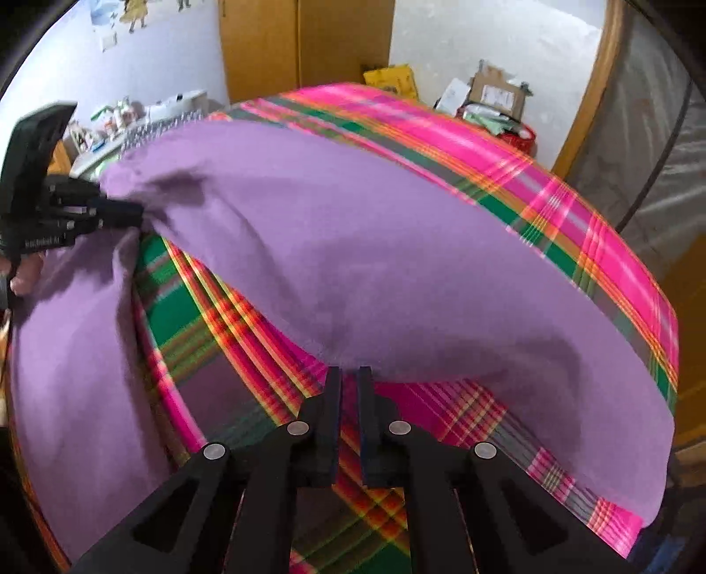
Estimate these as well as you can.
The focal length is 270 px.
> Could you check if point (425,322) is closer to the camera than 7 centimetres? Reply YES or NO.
NO.
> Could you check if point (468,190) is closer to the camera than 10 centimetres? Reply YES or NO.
NO.
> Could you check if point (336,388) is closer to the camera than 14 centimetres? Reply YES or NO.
YES.
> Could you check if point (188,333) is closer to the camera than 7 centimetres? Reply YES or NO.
NO.
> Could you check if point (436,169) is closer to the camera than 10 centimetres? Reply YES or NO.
NO.
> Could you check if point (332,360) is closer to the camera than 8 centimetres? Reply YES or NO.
NO.
